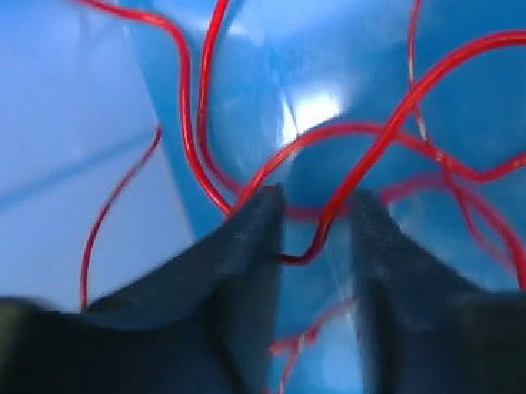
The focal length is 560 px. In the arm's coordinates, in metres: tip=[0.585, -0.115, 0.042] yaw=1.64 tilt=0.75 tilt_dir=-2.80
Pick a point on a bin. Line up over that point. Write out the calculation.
Bin: at (20, 99)
Where the gripper would land: (325, 187)
Error right in the picture ~ -0.059 m
Error up in the picture ~ 0.029 m
Picture right, in the arm's axes = (cos(yaw), sin(yaw)) = (cos(1.64), sin(1.64)) = (-0.069, 0.998)
Picture up, in the arm's axes = (-sin(yaw), cos(yaw)) = (-0.998, -0.069)
Move = error right * picture right + error up * picture up = -0.059 * (-0.069, 0.998) + 0.029 * (-0.998, -0.069) = (-0.025, -0.061) m
Target = tip + move = (0.585, -0.115) + (-0.025, -0.061) = (0.560, -0.176) m
Distance to move = sqrt((-0.025)**2 + (-0.061)**2) = 0.066 m
Already lined up (within 0.02 m)? 0.066 >= 0.02, so no
